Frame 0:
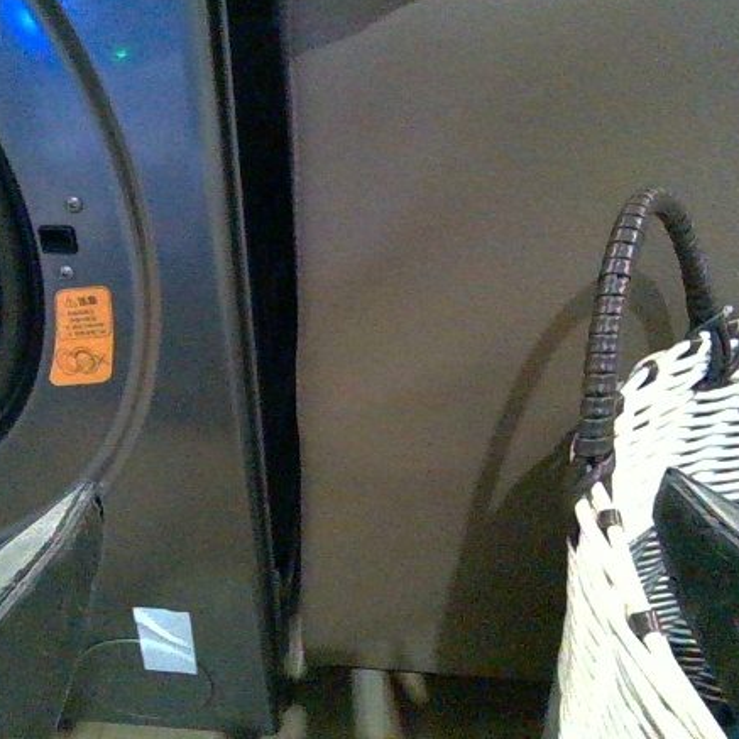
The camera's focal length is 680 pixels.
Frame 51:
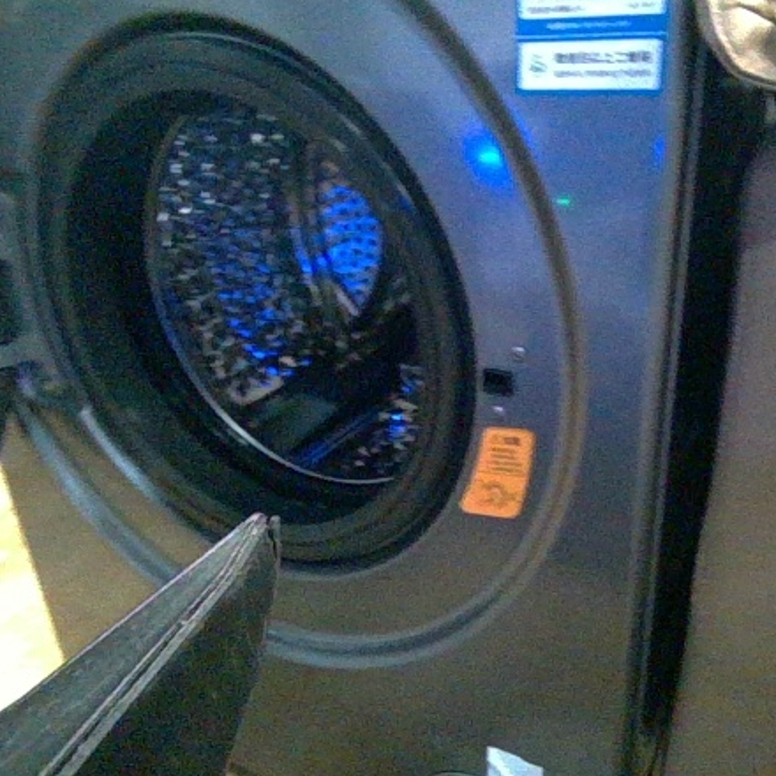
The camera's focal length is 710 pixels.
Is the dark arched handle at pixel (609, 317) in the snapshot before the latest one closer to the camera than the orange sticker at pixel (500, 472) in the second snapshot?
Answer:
yep
